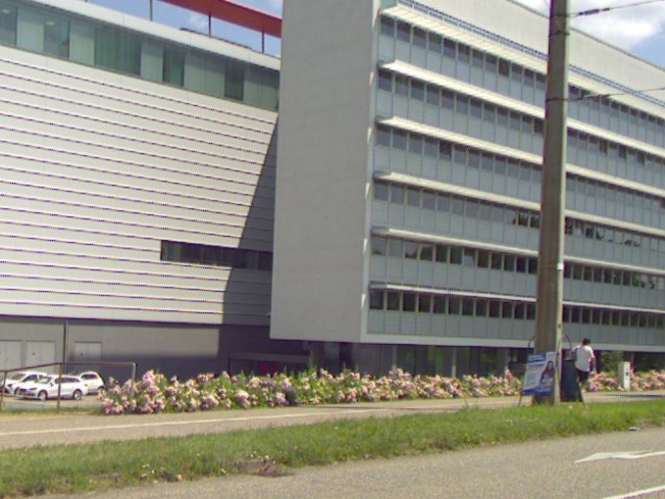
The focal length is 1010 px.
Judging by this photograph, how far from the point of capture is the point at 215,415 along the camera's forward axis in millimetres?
16619

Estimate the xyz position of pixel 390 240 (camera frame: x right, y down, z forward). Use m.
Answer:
(3.44, -0.49, 68.24)

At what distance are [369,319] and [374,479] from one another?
55340 millimetres

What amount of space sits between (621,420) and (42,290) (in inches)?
2080

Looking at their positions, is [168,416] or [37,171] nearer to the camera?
[168,416]

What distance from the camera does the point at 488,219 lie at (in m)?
77.5

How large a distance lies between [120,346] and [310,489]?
63513 millimetres

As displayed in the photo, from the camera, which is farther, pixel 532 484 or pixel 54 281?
pixel 54 281

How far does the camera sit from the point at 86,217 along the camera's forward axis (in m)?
69.3

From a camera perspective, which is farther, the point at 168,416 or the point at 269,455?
the point at 168,416

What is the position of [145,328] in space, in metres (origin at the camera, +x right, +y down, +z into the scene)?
(-13.60, 5.44, 73.78)

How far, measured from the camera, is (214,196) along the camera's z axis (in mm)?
79624

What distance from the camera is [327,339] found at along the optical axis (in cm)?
7511

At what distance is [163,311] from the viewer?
246 ft

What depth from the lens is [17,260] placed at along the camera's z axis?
212 feet

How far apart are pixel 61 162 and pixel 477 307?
3107 centimetres

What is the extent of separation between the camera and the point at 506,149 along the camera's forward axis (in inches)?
3131

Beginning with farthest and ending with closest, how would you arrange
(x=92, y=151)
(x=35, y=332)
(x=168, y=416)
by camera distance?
(x=92, y=151), (x=35, y=332), (x=168, y=416)

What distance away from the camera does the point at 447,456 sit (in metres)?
13.6

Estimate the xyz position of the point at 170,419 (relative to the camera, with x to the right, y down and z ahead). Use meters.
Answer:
(-2.47, 2.53, 15.50)

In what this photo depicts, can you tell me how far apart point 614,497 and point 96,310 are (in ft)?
205

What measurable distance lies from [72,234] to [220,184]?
15346mm

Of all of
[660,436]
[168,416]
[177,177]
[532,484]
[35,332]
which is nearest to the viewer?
[532,484]
